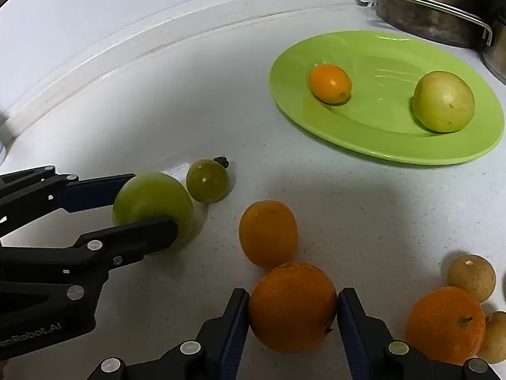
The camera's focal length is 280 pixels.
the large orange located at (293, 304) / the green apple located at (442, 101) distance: 17 cm
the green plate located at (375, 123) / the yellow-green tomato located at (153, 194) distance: 17 cm
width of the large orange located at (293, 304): 3 cm
